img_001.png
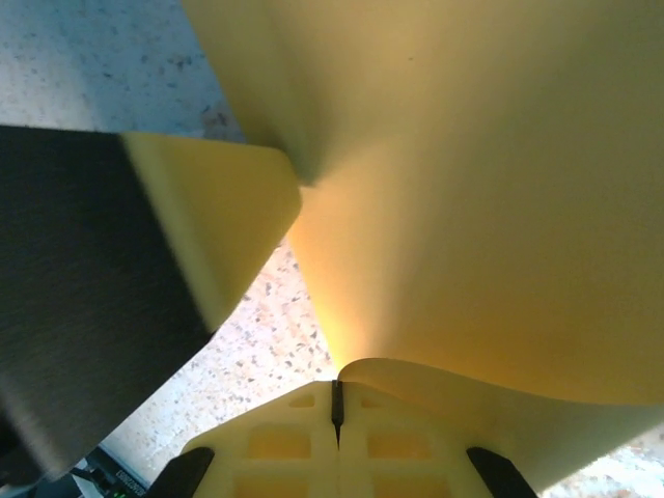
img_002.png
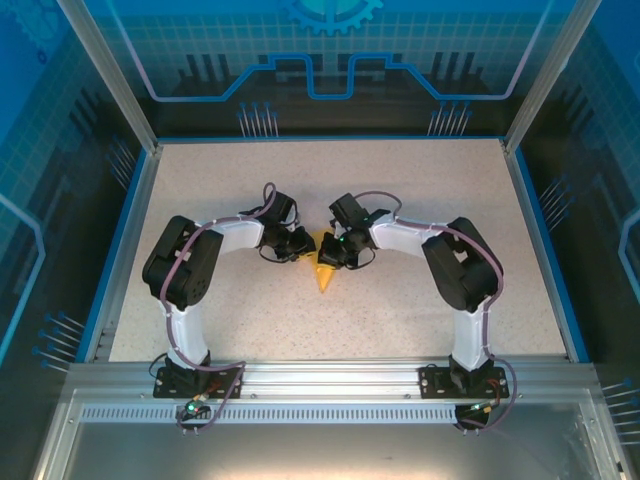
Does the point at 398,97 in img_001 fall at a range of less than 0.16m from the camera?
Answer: Yes.
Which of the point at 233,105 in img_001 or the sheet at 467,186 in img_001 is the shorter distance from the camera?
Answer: The sheet at 467,186 in img_001.
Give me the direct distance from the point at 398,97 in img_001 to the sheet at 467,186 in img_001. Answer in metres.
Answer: 0.022m.
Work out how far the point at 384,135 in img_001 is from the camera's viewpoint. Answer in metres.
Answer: 0.083m.
